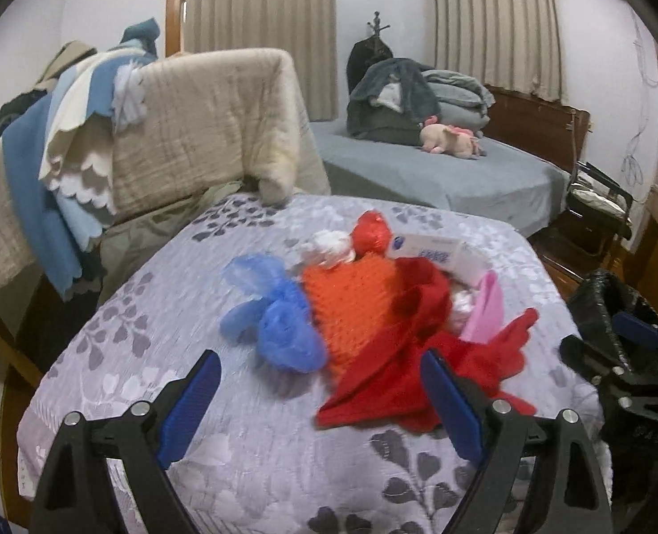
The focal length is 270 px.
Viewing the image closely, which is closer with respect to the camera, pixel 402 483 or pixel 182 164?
pixel 402 483

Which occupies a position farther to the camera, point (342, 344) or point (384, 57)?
point (384, 57)

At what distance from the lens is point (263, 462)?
0.14 m

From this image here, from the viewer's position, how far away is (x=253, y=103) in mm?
432

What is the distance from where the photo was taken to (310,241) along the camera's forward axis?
0.28 meters

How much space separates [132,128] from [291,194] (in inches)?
12.73

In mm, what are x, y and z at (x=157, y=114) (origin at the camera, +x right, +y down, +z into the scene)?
(-285, -260, 339)

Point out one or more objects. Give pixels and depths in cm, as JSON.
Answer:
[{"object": "patterned bed", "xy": [165, 373], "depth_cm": 18.9}, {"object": "blue plastic bag", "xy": [276, 319], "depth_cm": 17.2}]

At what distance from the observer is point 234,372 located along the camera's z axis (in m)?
0.20

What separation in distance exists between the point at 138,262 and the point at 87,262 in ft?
3.37

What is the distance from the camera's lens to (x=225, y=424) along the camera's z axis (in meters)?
0.16

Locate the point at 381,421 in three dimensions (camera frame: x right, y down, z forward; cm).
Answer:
(3.8, 10.8, 16.7)

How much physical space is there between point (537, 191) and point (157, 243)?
81.21 inches

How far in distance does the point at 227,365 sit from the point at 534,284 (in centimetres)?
36.7

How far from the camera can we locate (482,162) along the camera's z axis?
1.09 meters

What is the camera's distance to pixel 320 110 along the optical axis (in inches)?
94.82

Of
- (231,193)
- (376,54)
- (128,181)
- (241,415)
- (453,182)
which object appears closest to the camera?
(241,415)

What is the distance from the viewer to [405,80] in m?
1.16
